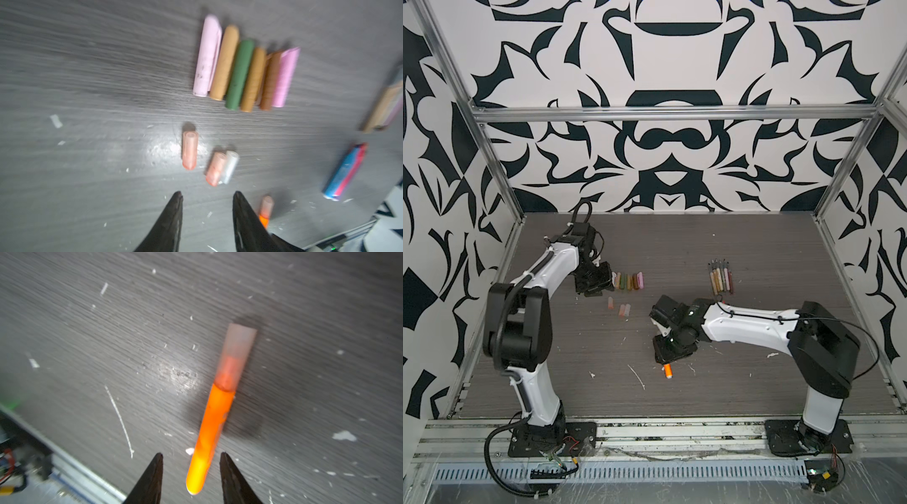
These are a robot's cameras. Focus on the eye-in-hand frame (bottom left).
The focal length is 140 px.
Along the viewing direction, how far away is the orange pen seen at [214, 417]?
About 0.091 metres from the camera.

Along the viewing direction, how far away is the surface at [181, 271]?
About 0.085 metres from the camera.

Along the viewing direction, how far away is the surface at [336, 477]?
About 0.095 metres from the camera.

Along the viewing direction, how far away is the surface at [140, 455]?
About 0.148 metres from the camera.

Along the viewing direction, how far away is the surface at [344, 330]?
About 0.072 metres from the camera.

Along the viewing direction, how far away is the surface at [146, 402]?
About 0.124 metres from the camera.

